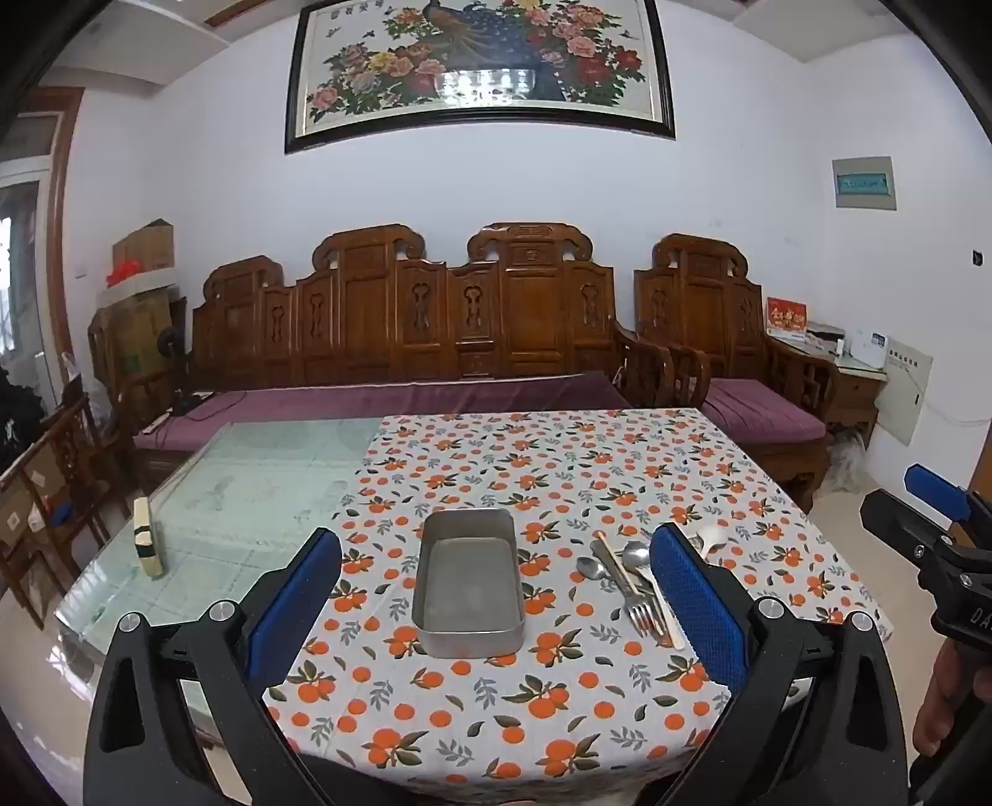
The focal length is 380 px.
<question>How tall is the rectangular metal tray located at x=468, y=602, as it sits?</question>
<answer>52 mm</answer>
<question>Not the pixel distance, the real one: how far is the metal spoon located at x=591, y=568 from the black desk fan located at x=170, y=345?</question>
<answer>1909 mm</answer>
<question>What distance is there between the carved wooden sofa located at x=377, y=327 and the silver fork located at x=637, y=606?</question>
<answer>1464 mm</answer>
